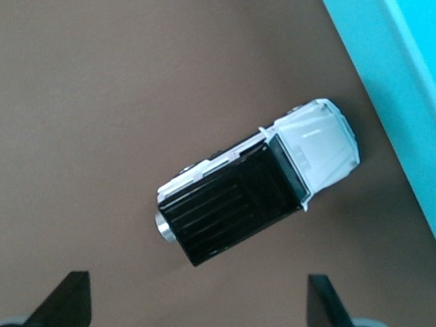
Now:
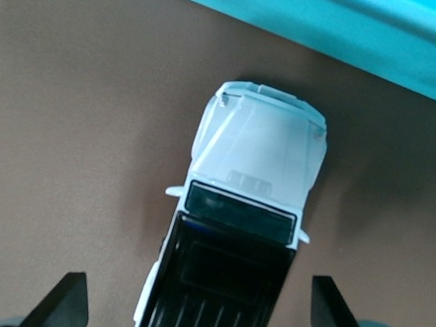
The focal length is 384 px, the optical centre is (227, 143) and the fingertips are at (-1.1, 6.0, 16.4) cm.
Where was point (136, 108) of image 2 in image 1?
[263, 70]
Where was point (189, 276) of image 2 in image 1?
[244, 177]
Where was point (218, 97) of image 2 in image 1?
[319, 103]
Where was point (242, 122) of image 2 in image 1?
[323, 126]
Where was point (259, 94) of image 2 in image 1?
[341, 119]
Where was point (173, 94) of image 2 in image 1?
[289, 80]
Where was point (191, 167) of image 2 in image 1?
[278, 126]
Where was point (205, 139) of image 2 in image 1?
[296, 119]
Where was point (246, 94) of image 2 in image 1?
[336, 114]
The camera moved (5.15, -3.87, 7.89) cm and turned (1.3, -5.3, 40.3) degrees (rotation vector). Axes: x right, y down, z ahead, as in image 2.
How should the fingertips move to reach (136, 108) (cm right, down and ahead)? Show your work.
Same point in image 1: (263, 70)
Lens distortion: small
Without the rotation = (263, 70) rotated by (-1.3, 5.3, -40.3) degrees = (243, 60)
Shift in x = 243 - 136 = 107 px
Pixels from centre = 243 - 227 = 16 px
Depth = (focal length × move right - pixels from centre × move ahead) / shift = (384 × 5.15 - 16 × 7.89) / 107 = (1977.6 - 126.24) / 107 = 1851.36 / 107 = 17.3 cm
Right of the camera = (x - centre x) × depth / focal length = (136 - 227) × 17.3 / 384 = -4.1 cm
Down from the camera = (y - centre y) × depth / focal length = (108 - 143) × 17.3 / 384 = -1.6 cm
Offset = (right, down, depth) - fingertips = (-4.1, -1.6, 17.3) - (-1.1, 6.0, 16.4) = (-3.0, -7.6, 0.9) cm
Between the fingers? no
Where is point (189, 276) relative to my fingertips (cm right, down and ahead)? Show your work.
Same point in image 1: (244, 177)
Lens distortion: small
Without the rotation = (244, 177) rotated by (-1.3, 5.3, -40.3) degrees = (298, 154)
Shift in y = 154 - 276 = -122 px
Pixels from centre = 154 - 143 = 11 px
Depth = (focal length × move down - pixels from centre × move ahead) / shift = (384 × (-3.87) - 11 × 7.89) / (-122) = (-1486.08 - 86.79) / (-122) = -1572.87 / (-122) = 12.9 cm
Right of the camera = (x - centre x) × depth / focal length = (189 - 227) × 12.9 / 384 = -1.3 cm
Down from the camera = (y - centre y) × depth / focal length = (276 - 143) × 12.9 / 384 = 4.5 cm
Offset = (right, down, depth) - fingertips = (-1.3, 4.5, 12.9) - (-1.1, 6.0, 16.4) = (-0.2, -1.5, -3.5) cm
Between the fingers? no
